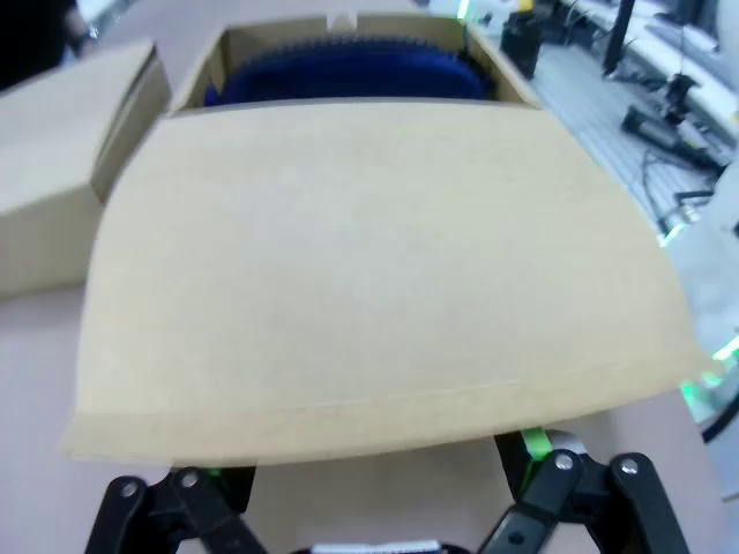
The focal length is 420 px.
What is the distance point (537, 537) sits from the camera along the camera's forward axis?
0.069 m

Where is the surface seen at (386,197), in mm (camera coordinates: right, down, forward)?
(7, -35, 169)

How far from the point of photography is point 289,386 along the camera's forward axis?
11.8 cm

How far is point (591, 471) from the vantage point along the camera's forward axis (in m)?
0.091

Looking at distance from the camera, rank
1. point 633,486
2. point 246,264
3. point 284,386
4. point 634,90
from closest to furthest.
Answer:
point 633,486, point 284,386, point 246,264, point 634,90

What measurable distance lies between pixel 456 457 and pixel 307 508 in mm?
81

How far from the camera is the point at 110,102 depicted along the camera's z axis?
23.8 centimetres

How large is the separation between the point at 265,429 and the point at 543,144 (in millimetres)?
193

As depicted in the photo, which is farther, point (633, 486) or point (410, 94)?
point (410, 94)

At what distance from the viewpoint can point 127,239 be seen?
5.94 inches

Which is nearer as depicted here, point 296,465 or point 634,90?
point 296,465

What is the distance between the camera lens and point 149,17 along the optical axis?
24.15 inches

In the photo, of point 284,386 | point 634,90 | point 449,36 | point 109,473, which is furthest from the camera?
point 634,90

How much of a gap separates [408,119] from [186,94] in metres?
0.147

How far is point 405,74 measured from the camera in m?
0.264

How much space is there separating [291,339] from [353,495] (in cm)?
11.0

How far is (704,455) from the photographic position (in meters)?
0.192

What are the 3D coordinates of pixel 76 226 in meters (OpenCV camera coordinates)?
(-0.185, -0.036, 0.218)

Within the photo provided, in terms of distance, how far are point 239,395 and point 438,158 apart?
136mm

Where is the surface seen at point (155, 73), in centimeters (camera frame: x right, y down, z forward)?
(-18.2, -17.9, 29.3)

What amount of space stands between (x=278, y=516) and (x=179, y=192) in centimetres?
16.3

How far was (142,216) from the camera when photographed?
16.1cm

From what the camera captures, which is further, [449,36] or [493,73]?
[449,36]
